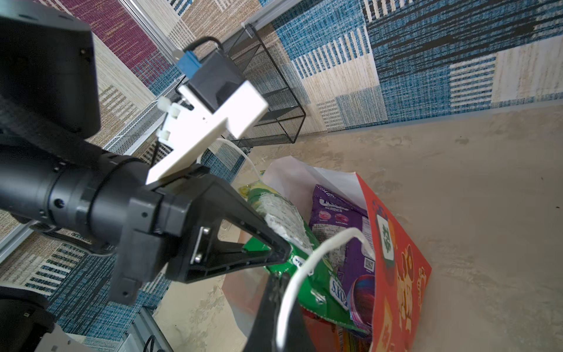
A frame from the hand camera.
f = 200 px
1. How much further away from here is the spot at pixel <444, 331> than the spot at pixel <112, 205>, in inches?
Around 6.1 in deeper.
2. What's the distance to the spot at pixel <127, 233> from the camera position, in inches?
The camera is 4.2 in from the spot at pixel <127, 233>.
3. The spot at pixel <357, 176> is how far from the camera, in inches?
Looks like 7.1 in.
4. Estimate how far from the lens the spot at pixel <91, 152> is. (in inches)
Roughly 5.4 in.
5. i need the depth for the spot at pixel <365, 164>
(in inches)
Close to 20.8 in.
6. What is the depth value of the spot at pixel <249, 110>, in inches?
About 5.0 in from the camera.
